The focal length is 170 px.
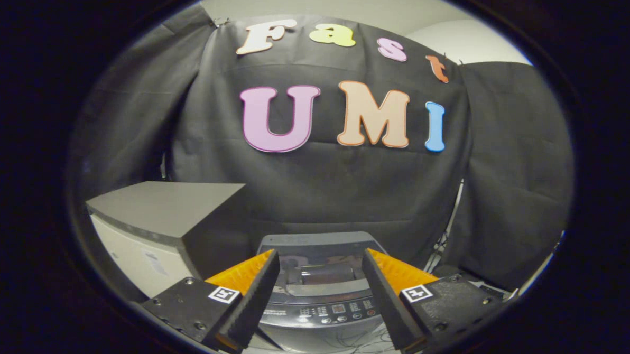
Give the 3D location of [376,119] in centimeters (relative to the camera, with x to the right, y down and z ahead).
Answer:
(24.0, -26.6, 62.8)

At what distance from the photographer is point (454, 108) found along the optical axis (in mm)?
688

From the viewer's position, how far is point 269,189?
2.050 ft

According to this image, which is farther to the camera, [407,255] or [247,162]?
[407,255]

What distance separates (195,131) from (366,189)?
0.733 m

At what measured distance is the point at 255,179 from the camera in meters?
0.610

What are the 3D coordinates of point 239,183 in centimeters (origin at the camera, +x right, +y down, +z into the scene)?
(-28.2, 2.4, 60.1)

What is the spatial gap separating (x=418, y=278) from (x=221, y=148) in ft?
2.197

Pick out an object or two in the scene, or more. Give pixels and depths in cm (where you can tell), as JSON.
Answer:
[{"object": "grey-topped cabinet", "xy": [158, 207]}, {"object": "washing machine", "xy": [322, 297]}, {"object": "black cloth wall", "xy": [353, 186], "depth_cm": 67.7}]

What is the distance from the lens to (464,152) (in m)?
0.752

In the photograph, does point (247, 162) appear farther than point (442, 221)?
No

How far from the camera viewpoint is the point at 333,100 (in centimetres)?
59.9

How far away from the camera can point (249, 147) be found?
23.14 inches

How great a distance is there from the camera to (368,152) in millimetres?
658

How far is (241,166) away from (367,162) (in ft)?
1.581

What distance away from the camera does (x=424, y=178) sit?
2.397ft

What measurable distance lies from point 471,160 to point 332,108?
929 mm
